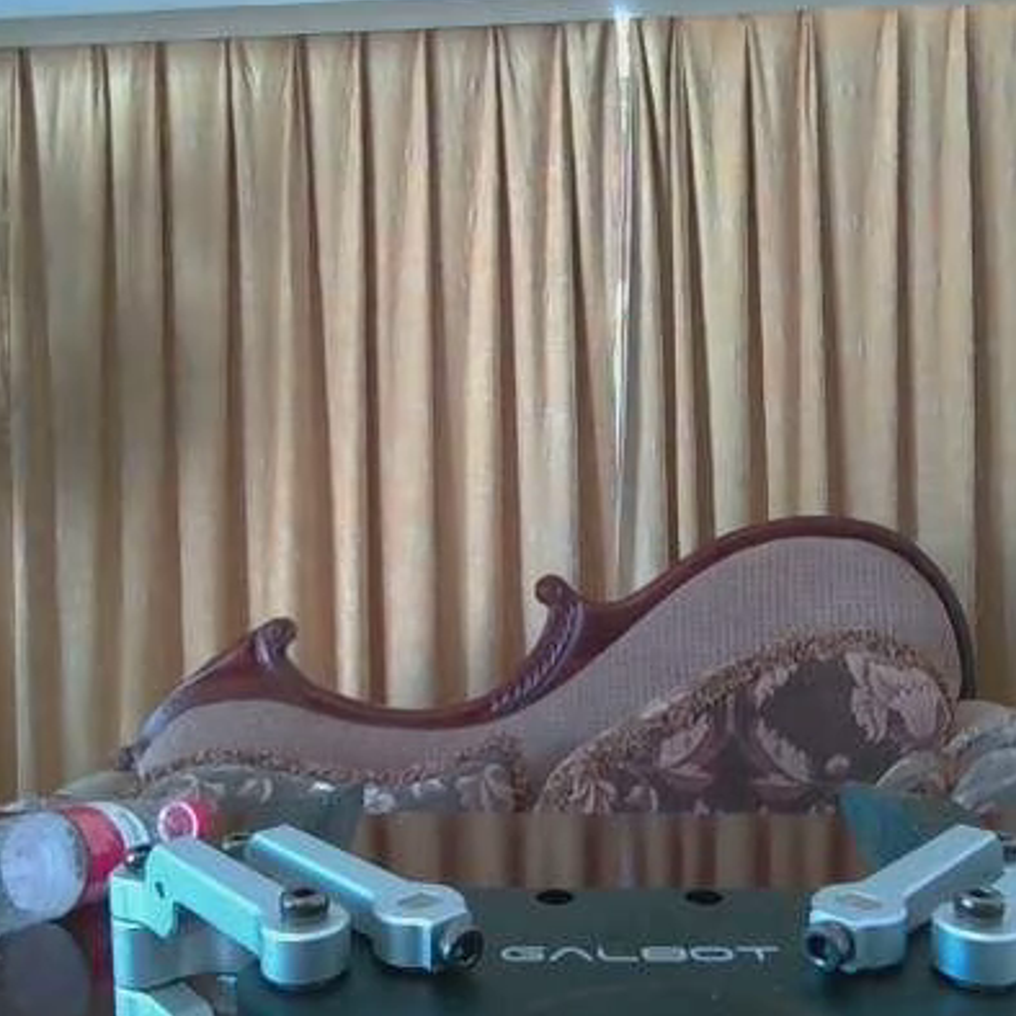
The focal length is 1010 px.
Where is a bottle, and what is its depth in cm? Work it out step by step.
Location: (9, 872)
Edge pixels: (28, 812), (61, 916)
Span in the image = sqrt((61 - 28)^2 + (916 - 812)^2) = 109 px
True span: about 6.3 cm
Distance = focal length * true span / span in the image = 1010 * 6.3 / 109 = 58.4 cm
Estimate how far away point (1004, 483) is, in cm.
251.0
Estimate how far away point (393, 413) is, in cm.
255.3
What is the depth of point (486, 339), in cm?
254.2
